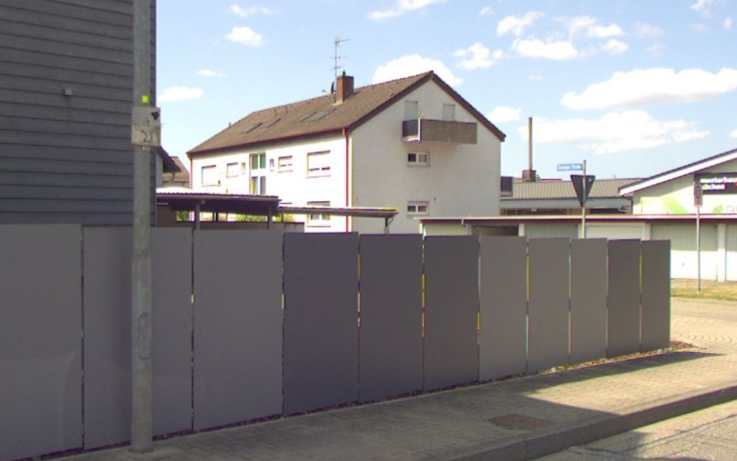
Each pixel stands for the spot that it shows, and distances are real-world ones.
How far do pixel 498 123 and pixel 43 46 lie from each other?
45.8 meters

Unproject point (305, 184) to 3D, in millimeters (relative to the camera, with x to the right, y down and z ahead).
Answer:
(-3800, -2602, 50115)

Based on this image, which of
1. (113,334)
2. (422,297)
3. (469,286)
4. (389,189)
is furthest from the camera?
(389,189)

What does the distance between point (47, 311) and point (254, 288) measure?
1736 millimetres

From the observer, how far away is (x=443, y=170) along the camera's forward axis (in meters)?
50.2

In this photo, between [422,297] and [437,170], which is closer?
[422,297]

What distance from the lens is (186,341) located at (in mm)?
5944

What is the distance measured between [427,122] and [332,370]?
4102 centimetres

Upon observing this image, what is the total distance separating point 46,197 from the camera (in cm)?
819

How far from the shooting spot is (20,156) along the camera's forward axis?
314 inches

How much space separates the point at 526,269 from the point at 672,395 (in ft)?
5.96

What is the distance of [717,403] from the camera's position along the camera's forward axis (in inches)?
355

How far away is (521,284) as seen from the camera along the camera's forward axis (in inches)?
365

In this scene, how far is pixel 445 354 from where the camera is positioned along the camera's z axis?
27.1 feet

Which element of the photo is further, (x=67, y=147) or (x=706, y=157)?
(x=706, y=157)

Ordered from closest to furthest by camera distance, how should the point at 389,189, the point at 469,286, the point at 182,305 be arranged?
the point at 182,305 → the point at 469,286 → the point at 389,189

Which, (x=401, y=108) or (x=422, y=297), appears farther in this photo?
(x=401, y=108)

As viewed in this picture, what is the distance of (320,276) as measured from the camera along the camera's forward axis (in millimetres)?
6972

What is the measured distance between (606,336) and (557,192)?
205 feet

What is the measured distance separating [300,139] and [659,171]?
20334 millimetres

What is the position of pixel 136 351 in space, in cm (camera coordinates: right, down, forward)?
(-153, 77, 544)

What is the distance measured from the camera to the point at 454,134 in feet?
159

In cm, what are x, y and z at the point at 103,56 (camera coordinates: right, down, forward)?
(-278, -176, 863)
